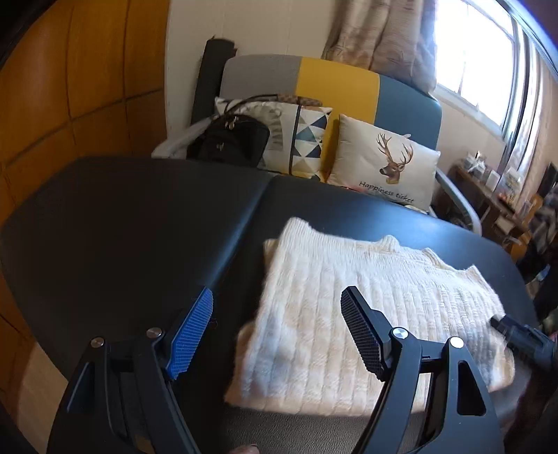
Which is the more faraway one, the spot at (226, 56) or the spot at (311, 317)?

spot at (226, 56)

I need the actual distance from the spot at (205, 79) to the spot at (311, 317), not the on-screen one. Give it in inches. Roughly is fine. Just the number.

48

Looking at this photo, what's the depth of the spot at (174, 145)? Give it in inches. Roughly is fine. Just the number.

27

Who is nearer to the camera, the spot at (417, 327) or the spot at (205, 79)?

spot at (417, 327)

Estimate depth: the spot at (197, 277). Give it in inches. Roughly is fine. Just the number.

10

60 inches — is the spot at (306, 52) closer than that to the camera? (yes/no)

yes

